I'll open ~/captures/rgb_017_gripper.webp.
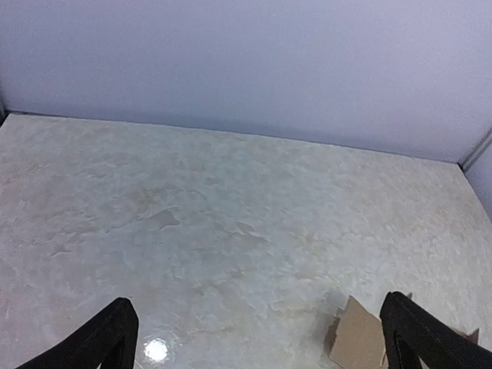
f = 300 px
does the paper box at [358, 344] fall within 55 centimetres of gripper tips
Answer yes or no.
Yes

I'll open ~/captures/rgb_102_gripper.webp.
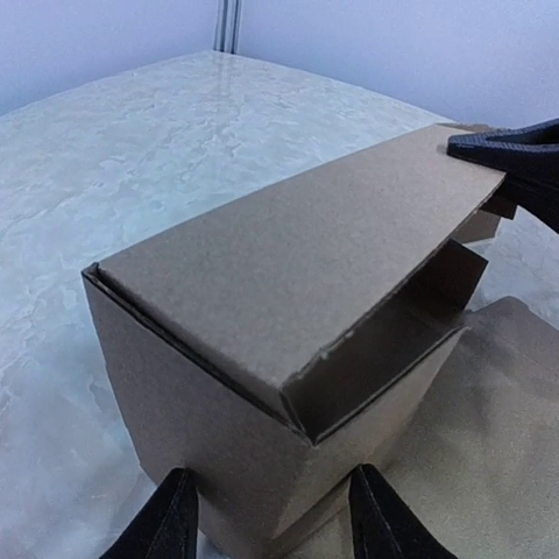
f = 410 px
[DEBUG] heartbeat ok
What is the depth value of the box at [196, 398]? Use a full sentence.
The photo places the box at [196, 398] at a depth of 6.9 centimetres.

